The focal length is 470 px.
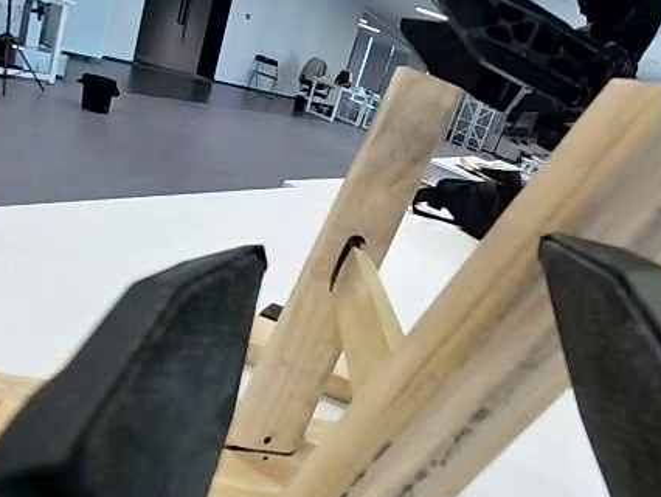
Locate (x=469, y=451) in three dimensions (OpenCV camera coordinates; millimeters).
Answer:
(35, 51, 117)

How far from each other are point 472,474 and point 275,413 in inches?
6.00

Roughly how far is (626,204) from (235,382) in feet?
0.278

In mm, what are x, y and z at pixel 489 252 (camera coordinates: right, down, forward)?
(34, 1, 98)

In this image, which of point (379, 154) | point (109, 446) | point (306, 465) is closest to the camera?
point (109, 446)

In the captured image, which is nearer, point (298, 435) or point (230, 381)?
point (230, 381)

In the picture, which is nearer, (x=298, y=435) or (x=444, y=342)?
(x=444, y=342)

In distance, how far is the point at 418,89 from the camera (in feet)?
0.636

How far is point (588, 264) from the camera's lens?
0.072m

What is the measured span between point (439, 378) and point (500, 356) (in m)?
0.015

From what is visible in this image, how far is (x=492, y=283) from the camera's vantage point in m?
0.096

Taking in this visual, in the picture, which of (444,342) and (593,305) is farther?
(444,342)

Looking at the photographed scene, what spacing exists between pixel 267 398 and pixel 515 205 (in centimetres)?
19.1

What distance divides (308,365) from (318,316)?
0.100ft

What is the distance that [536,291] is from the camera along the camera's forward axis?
0.093 metres

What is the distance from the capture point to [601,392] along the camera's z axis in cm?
7.0

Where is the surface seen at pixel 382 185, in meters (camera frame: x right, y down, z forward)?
(0.022, -0.026, 0.192)

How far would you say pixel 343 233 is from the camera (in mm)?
200

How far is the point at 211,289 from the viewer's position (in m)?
0.079

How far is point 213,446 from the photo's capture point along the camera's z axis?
0.268ft

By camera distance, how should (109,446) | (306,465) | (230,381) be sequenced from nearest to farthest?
1. (109,446)
2. (230,381)
3. (306,465)

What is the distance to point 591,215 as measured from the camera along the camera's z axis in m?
0.092

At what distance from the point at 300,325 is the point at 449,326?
14.0 centimetres
